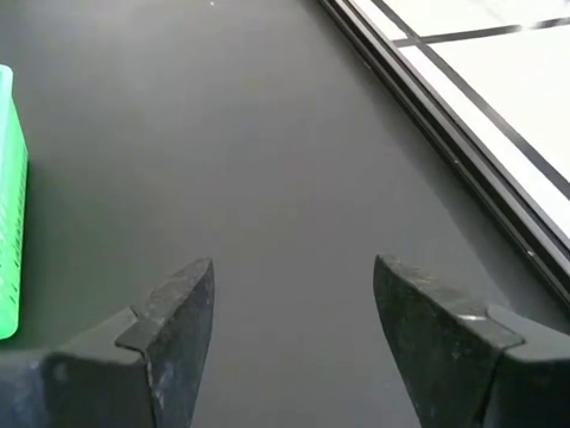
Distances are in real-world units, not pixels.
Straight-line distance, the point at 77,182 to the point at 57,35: 0.176 meters.
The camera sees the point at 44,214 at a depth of 0.221 meters.
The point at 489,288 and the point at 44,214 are 0.264 meters apart.
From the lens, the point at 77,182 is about 0.237 meters away.
